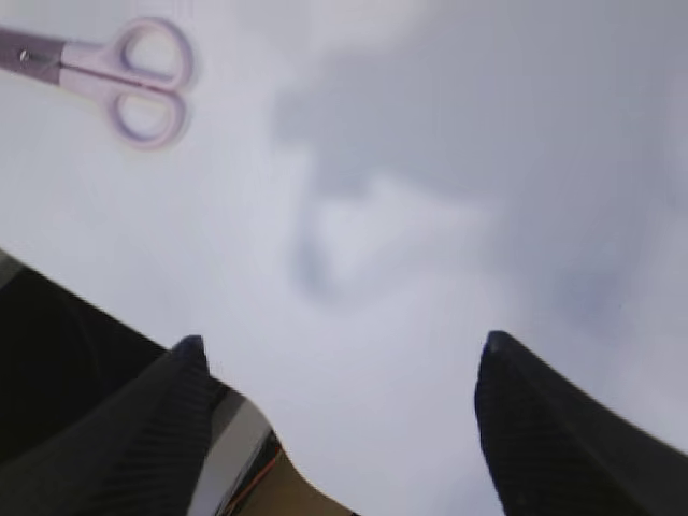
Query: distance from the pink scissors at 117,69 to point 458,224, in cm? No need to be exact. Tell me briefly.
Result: That's roughly 16 cm.
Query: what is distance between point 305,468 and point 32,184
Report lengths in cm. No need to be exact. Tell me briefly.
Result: roughly 19 cm
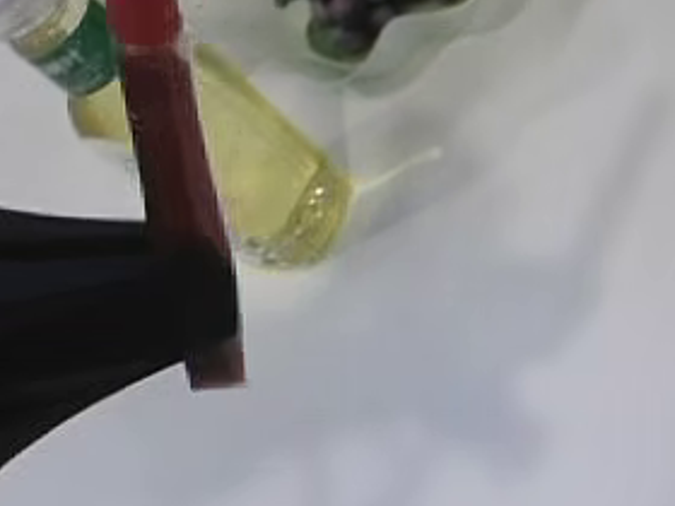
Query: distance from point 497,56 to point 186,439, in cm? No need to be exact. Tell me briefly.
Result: That's roughly 25 cm.
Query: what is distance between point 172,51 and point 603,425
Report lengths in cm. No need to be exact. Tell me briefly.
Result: roughly 30 cm
